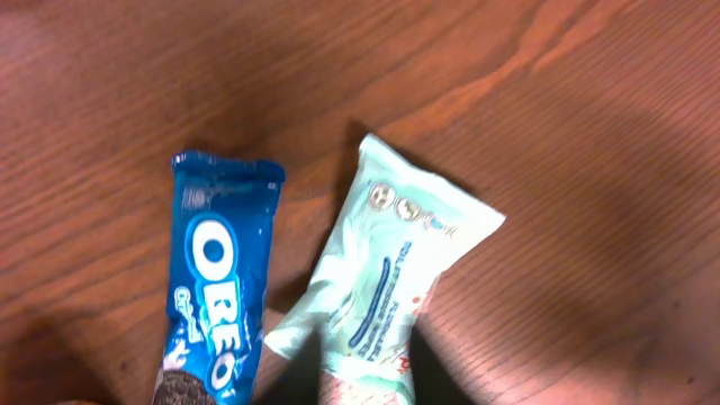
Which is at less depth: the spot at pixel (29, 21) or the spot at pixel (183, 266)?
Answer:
spot at pixel (183, 266)
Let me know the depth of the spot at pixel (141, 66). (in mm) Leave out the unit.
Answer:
215
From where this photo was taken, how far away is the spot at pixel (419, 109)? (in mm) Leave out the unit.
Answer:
226
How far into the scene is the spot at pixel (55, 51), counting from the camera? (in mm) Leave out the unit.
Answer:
212
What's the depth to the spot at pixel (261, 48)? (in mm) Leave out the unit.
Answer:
221
